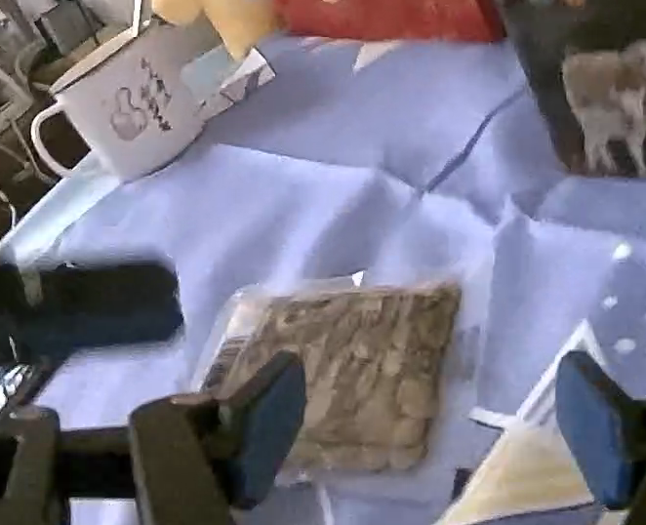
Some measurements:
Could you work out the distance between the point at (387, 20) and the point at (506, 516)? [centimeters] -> Approx. 34.4 cm
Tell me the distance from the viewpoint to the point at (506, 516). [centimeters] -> Approx. 16.0 cm
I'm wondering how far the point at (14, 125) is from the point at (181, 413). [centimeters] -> Approx. 76.0 cm
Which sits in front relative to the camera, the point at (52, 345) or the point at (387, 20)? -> The point at (52, 345)
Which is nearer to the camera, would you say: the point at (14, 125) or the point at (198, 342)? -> The point at (198, 342)
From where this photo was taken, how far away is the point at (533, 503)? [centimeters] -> Approx. 15.9 cm
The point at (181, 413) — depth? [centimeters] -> Approx. 9.3 cm
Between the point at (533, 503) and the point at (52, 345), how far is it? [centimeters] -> Approx. 12.6 cm
